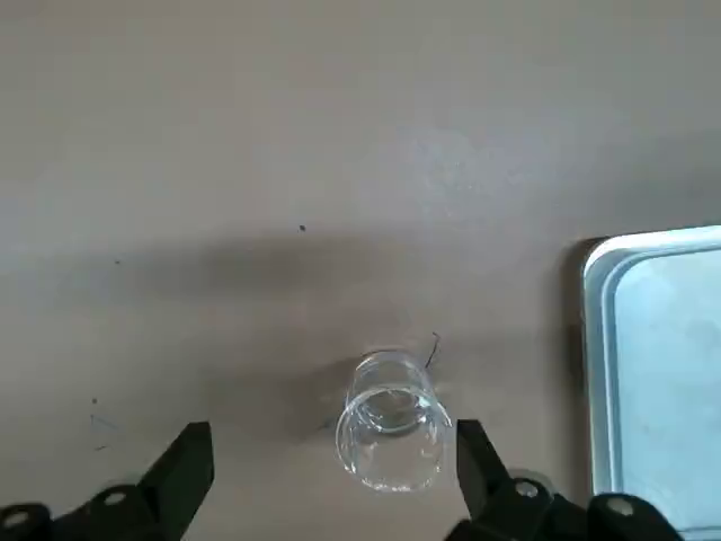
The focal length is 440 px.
[INFO] the measuring cup located at x=392, y=436 left-right relation to gripper: Right.
[INFO] forward gap from the jaw tips along the approach axis to the measuring cup located at x=392, y=436: 85 mm.
[INFO] the measuring cup located at x=392, y=436 up/down offset (gripper frame): Down 48 mm.
